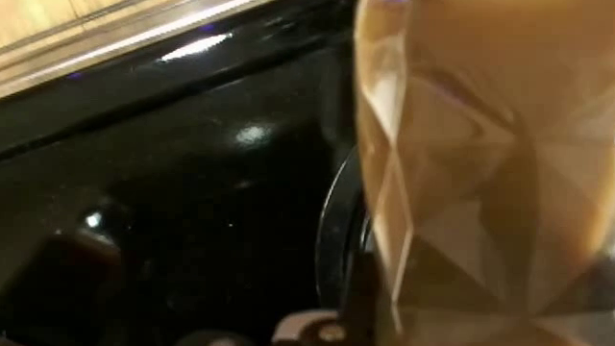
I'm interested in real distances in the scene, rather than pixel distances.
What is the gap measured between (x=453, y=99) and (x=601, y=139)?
2.8cm

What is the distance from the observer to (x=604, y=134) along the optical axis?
0.126 metres

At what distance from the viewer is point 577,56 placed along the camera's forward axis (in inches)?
4.98

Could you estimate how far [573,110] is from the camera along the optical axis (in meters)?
0.127

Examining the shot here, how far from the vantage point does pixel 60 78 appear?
0.347 meters

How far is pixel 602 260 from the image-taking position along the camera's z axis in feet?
0.423

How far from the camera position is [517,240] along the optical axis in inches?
5.15

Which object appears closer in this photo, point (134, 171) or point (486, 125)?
point (486, 125)

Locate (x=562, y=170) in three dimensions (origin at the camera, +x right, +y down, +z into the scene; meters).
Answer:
(0.047, 0.000, 0.128)

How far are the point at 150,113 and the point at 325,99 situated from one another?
8.6 cm

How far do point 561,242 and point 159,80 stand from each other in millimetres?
252

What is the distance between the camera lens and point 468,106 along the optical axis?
5.11 inches

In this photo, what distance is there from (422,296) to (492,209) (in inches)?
0.86

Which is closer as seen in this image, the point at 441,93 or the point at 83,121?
the point at 441,93

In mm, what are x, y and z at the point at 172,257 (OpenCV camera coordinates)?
(-72, 45, 381)

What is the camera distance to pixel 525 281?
0.431ft

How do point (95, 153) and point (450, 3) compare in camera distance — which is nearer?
point (450, 3)

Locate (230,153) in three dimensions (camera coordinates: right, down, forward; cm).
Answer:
(-3.9, -1.0, 36.1)

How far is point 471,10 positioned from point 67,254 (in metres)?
0.305

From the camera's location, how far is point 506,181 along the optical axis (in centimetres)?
13.0

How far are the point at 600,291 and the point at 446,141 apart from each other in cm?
4.1
